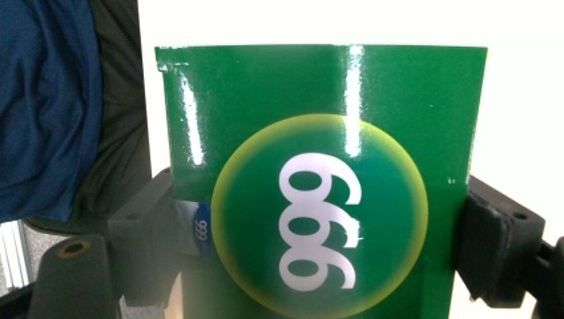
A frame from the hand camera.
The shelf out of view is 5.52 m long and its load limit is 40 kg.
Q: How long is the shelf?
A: The shelf is 5.52 m long.
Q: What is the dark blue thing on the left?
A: A piece of fabric, possibly clothing
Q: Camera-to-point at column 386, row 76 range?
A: 6.6 centimeters.
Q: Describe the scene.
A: A glossy green box-like item with a yellow-edged circle and large pale digits sits between two black gripper fingers. Behind it is a plain white surface, with dark blue and black fabric at the left.
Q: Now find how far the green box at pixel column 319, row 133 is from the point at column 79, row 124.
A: 37.4 centimeters.
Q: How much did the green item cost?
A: I can't tell its price from the photo.
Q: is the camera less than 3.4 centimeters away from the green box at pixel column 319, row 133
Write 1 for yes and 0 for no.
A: 0
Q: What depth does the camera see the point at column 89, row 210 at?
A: 40.2 centimeters.
